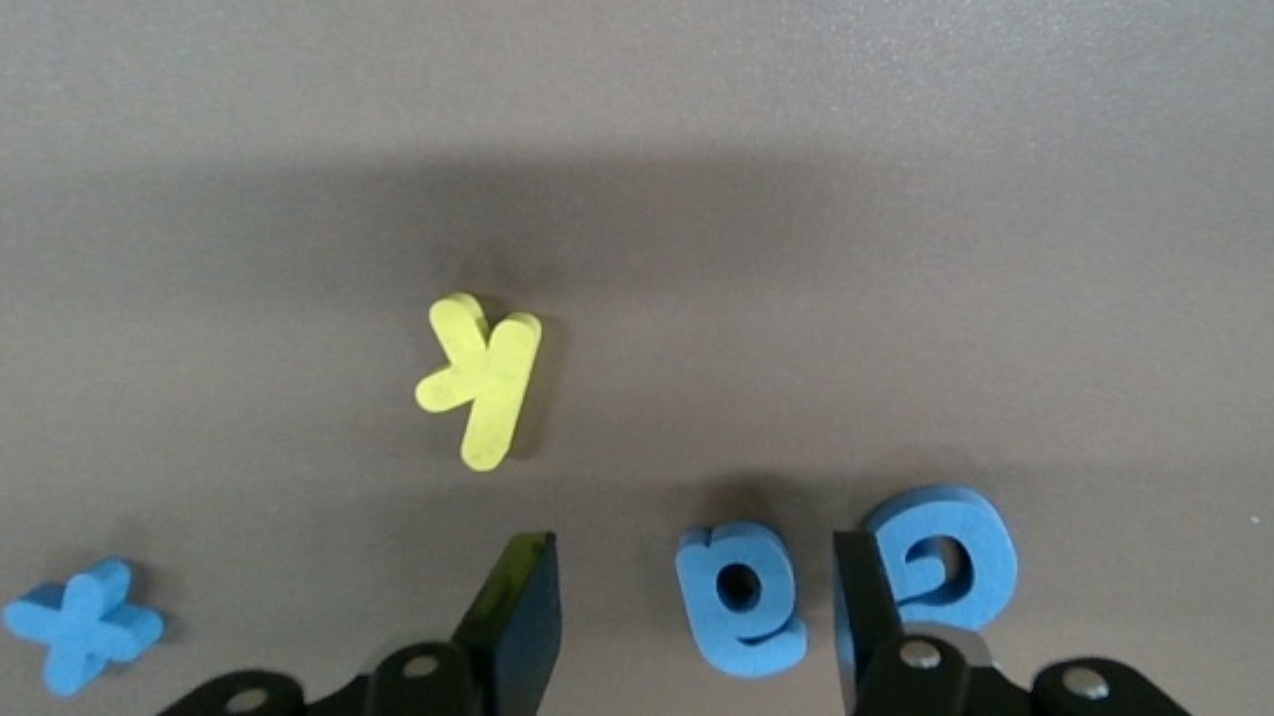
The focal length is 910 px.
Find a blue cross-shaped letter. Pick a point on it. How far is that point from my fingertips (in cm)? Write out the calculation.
Where the fingertips would meet: at (692, 579), depth ≈ 16.4 cm
Blue cross-shaped letter: at (85, 621), depth ≈ 19.4 cm
Forward = object depth - fingertip depth = 19.4 - 16.4 = 3.0 cm
Right of the fingertips ≈ -13.4 cm
Down from the fingertips ≈ 2.1 cm
Straight-line distance = √(forward² + right² + down²) = √(3.0² + (-13.4)² + 2.1²) = 13.9 cm
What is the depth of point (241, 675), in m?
0.11
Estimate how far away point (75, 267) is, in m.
0.19
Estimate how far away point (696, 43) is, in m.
0.18
